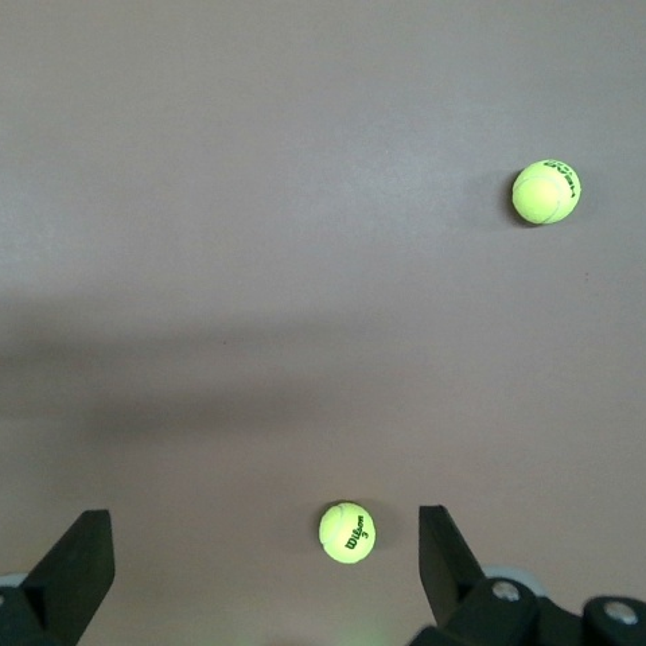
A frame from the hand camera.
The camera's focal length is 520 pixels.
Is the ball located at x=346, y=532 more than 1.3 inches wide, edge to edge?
yes
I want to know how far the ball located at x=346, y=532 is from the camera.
roughly 24.3 inches
